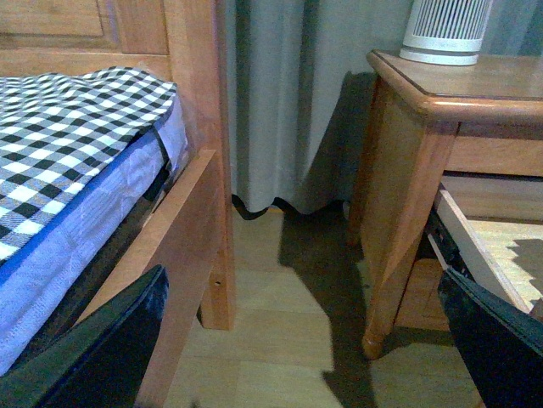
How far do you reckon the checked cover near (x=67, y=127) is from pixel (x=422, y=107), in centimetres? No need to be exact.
35 centimetres.

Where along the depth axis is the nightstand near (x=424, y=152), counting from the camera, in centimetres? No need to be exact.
40 centimetres.

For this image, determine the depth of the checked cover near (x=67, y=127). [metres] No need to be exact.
0.27 metres.

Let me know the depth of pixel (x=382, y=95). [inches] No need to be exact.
26 inches.

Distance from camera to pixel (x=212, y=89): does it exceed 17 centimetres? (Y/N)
Y.

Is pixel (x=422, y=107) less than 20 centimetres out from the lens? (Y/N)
N.

